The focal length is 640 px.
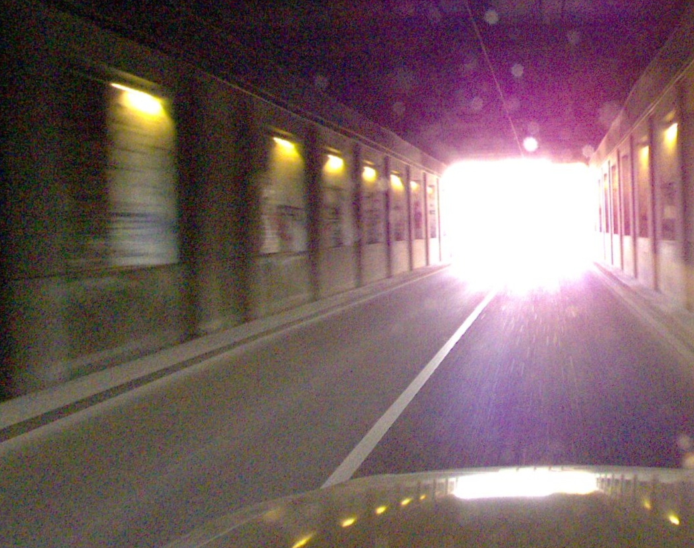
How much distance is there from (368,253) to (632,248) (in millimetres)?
7220

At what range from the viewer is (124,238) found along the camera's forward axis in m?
9.55

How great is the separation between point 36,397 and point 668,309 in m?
8.42

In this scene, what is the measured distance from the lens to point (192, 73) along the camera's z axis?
32.4ft

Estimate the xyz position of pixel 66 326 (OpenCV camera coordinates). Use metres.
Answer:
(-2.67, 0.48, 7.79)

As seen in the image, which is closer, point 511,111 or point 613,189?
point 511,111

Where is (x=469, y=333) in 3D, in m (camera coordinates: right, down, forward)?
(1.79, 0.85, 9.27)

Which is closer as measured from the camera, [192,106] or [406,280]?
[192,106]

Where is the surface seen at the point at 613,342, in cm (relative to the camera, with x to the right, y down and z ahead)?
(340, 90, 780)

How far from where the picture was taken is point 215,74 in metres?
11.0

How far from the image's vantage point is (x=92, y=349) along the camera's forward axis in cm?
817

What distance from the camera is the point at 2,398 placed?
23.3ft

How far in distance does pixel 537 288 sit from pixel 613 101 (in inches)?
202

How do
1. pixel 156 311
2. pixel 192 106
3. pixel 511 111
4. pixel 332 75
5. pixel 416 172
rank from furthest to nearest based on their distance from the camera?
1. pixel 416 172
2. pixel 511 111
3. pixel 332 75
4. pixel 192 106
5. pixel 156 311

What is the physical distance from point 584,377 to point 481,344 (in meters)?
2.31

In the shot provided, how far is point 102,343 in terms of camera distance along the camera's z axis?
8305 millimetres

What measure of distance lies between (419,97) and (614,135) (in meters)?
6.90

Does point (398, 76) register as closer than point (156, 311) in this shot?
No

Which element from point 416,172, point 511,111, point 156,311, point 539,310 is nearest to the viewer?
point 156,311

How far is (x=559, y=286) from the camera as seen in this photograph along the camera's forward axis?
15.6m

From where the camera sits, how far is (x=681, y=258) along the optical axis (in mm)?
9796

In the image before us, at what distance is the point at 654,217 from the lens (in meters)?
12.7

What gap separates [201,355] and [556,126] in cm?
1341
